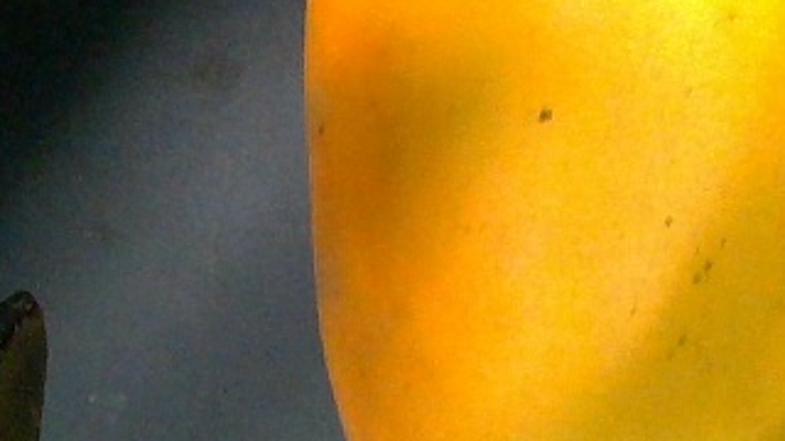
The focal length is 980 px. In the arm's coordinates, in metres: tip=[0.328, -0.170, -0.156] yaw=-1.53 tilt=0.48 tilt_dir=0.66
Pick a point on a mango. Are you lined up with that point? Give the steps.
Mango: at (577, 180)
Where the gripper would land: (442, 335)
Offset right in the image: about 0.013 m
Offset up in the image: about 0.019 m
Image right, in the arm's axes = (cos(yaw), sin(yaw)) = (cos(-1.53), sin(-1.53)) = (0.041, -0.999)
Image up, in the arm's axes = (-sin(yaw), cos(yaw)) = (0.999, 0.041)
Move = offset right * image right + offset up * image up = 0.013 * (0.041, -0.999) + 0.019 * (0.999, 0.041) = (0.020, -0.012) m
New position = tip + move = (0.328, -0.170) + (0.020, -0.012) = (0.348, -0.182) m
Distance to move = sqrt(0.020^2 + (-0.012)^2) = 0.023 m
Lined up (within 0.02 m)? 0.023 >= 0.02, so no
